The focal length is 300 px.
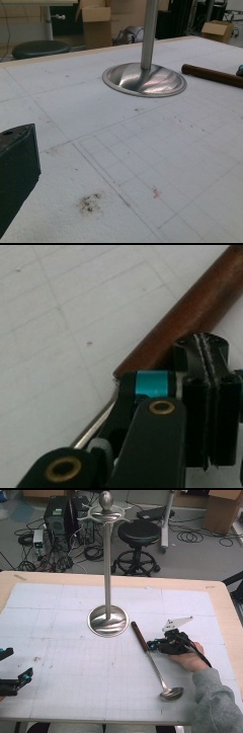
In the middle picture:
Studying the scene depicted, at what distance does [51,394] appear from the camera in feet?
0.398

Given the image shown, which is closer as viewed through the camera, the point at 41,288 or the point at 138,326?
the point at 138,326

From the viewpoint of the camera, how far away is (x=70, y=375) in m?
0.123

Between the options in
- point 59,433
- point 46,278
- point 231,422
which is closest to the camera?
point 231,422

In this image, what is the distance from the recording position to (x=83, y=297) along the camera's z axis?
0.462ft

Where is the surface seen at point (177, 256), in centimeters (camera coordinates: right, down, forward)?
(2.7, -5.2, 13.7)

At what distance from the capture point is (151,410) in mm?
68

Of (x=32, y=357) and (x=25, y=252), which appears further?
(x=25, y=252)

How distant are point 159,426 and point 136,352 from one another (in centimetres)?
3.9

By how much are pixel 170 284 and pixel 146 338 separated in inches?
1.73

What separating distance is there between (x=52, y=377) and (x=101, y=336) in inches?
0.99

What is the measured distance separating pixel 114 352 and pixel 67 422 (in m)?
0.032

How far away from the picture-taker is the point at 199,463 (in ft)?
0.254

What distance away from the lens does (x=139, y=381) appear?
3.31 inches

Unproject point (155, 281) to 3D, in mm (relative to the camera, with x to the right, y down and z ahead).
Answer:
(16, -39, 133)

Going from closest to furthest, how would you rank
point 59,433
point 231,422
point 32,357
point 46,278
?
point 231,422
point 59,433
point 32,357
point 46,278

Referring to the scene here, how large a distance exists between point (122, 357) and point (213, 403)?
0.053 meters

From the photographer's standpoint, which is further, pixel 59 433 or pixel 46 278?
pixel 46 278

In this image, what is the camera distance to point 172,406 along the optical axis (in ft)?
0.227

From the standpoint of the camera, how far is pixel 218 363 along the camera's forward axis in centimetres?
7.8

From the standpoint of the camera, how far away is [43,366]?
129 mm

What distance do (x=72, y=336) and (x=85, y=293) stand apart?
0.92 inches

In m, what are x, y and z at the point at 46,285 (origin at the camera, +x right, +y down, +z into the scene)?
(-0.037, -0.040, 0.152)
